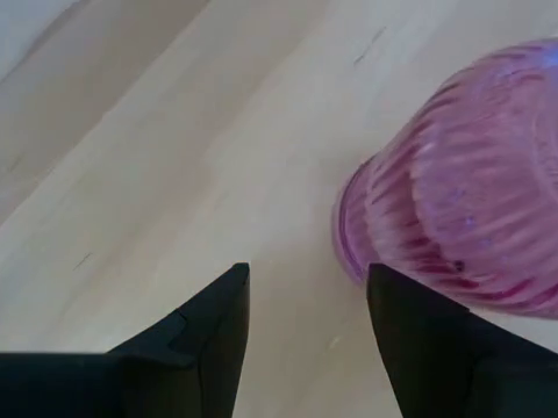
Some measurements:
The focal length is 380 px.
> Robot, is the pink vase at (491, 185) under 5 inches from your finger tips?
yes
